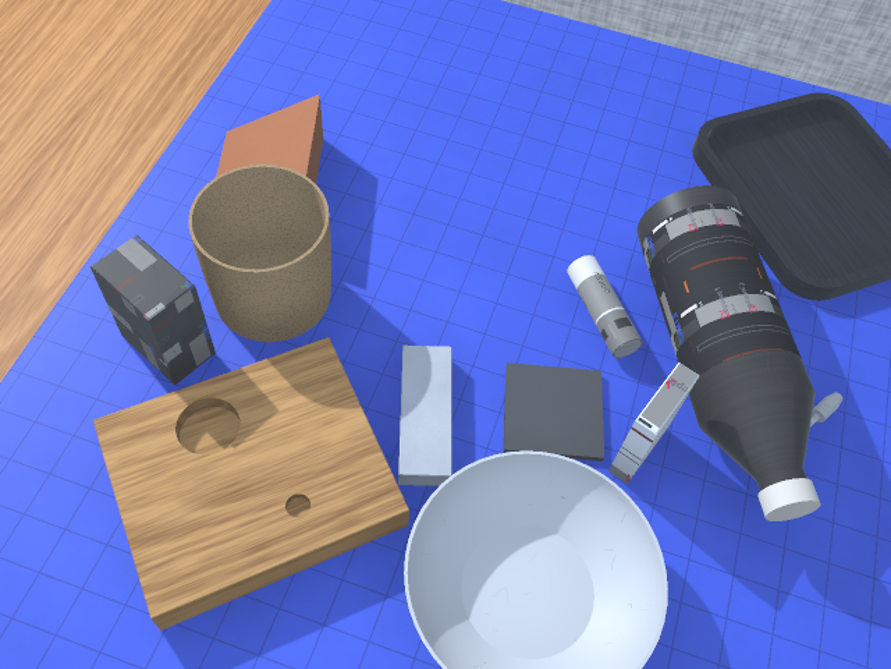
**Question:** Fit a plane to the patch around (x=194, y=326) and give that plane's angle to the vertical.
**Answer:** 0 degrees

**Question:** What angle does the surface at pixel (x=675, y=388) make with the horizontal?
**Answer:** 0 degrees

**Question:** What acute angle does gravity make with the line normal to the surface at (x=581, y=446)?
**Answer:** 0 degrees

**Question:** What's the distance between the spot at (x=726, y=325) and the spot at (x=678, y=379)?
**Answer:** 0.05 meters

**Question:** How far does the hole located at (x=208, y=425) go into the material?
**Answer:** 0.01 meters

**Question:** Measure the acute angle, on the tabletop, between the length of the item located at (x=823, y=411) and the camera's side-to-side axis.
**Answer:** 41 degrees

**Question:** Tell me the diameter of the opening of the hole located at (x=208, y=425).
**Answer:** 0.04 meters

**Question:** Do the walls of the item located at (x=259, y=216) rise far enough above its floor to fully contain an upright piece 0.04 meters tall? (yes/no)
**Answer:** yes

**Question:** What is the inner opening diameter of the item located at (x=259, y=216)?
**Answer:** 0.08 meters

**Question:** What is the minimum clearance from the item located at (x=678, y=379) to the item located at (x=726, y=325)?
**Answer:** 0.01 meters

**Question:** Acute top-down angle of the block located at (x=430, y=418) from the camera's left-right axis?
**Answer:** 90 degrees

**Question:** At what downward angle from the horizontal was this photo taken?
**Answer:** 58 degrees

